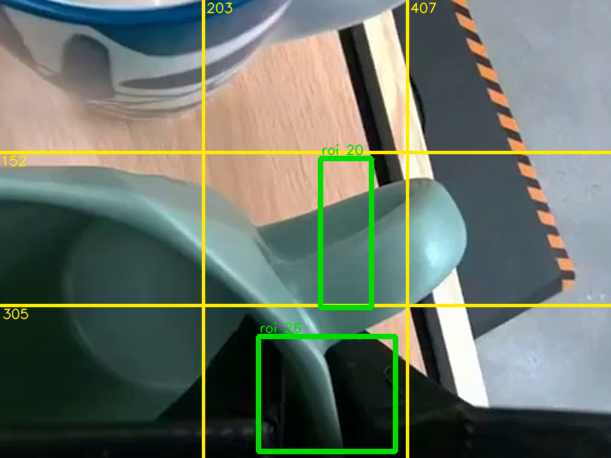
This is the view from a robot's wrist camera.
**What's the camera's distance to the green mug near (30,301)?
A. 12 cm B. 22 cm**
A

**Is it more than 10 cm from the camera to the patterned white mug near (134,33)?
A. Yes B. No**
B

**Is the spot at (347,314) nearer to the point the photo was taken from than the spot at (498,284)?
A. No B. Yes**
B

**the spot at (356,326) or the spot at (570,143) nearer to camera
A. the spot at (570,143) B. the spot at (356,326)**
B

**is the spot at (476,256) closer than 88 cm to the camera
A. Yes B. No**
B

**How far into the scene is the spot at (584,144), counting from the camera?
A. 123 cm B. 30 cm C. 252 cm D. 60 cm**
A

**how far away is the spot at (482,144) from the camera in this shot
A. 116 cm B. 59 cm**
A

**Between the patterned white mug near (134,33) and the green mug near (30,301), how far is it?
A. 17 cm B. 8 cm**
B

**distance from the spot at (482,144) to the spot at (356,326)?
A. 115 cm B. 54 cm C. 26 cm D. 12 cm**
A

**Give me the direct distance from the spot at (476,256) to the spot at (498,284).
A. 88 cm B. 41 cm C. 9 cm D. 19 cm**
C

